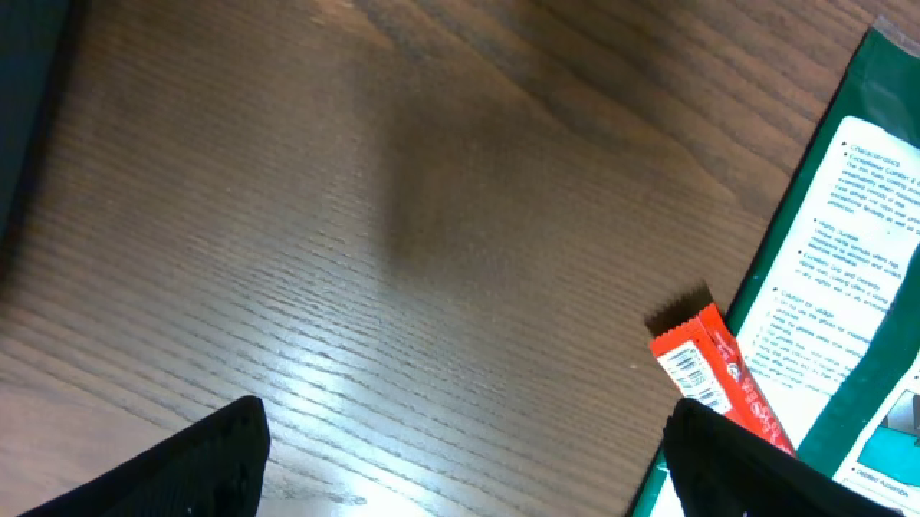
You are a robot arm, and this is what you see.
Counting only the direction the gripper points, the barcode is ahead of the jaw tips by 8 cm.
To line up with the barcode, the gripper must shift right.
